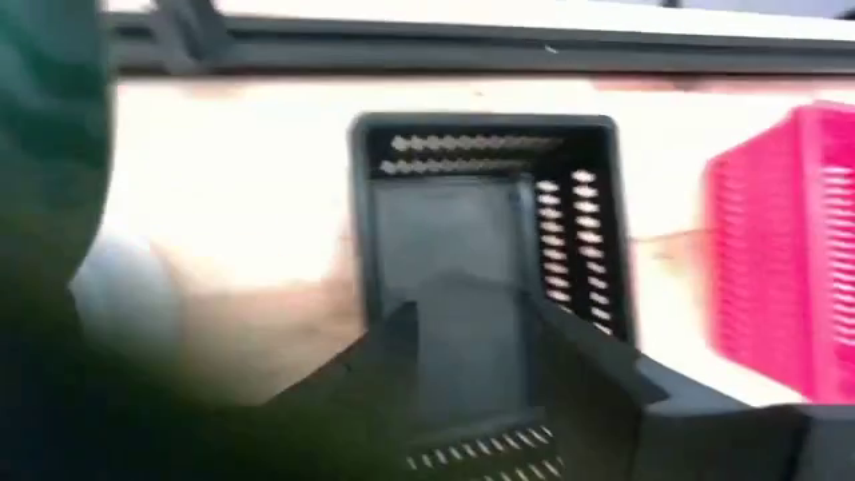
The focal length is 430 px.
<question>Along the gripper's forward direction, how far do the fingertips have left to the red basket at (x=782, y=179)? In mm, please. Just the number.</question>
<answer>129</answer>
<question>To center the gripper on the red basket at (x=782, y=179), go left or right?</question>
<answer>right</answer>
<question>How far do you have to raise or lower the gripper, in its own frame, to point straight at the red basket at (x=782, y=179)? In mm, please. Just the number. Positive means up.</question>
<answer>10</answer>
